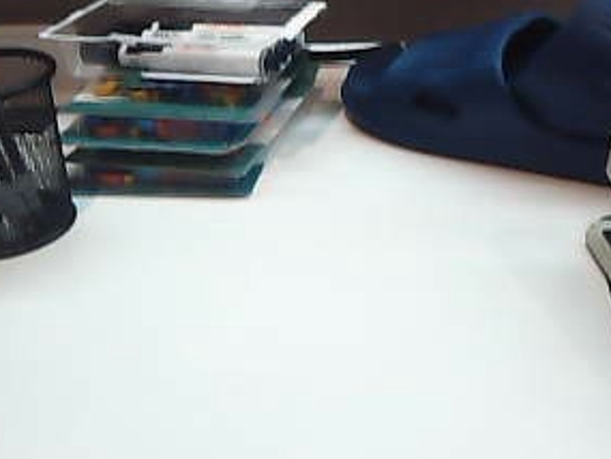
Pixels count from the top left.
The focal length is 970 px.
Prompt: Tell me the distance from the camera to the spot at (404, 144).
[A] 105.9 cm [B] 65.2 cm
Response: [B]

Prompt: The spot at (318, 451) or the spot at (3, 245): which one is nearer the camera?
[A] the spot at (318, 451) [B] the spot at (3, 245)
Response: [A]

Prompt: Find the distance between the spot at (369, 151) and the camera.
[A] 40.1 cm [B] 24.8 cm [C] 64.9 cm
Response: [C]

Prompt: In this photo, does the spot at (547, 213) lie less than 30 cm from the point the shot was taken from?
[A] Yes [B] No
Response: [B]

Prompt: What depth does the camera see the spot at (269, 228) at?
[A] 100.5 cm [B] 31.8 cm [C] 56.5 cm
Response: [C]

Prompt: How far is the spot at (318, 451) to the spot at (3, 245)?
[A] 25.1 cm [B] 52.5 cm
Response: [A]

